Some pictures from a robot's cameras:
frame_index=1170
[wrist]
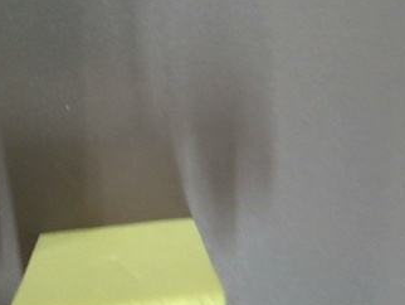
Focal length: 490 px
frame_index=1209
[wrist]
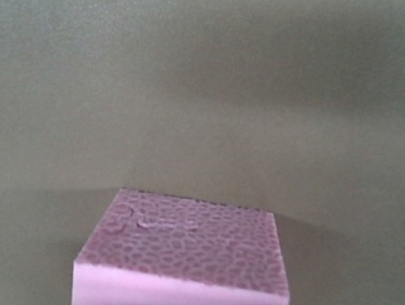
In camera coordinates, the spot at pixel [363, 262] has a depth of 19.1 centimetres.
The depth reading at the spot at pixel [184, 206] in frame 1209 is 18.0 centimetres.
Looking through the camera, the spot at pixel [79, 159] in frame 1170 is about 18.1 centimetres away.
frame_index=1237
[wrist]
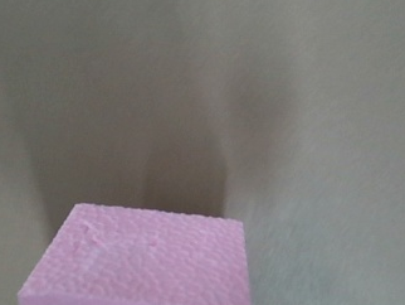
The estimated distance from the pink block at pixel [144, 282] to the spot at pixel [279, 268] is 8.7 centimetres.
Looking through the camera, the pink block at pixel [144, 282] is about 12.7 centimetres away.
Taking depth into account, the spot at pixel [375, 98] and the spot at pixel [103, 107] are 10.1 centimetres apart.
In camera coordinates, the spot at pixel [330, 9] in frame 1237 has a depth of 17.6 centimetres.
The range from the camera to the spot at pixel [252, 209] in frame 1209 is 18.6 centimetres.
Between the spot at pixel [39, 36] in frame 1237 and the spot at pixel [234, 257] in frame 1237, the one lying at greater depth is the spot at pixel [39, 36] in frame 1237.
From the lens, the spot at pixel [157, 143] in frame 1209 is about 18.3 centimetres away.
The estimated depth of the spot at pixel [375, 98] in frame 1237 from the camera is 18.3 centimetres.
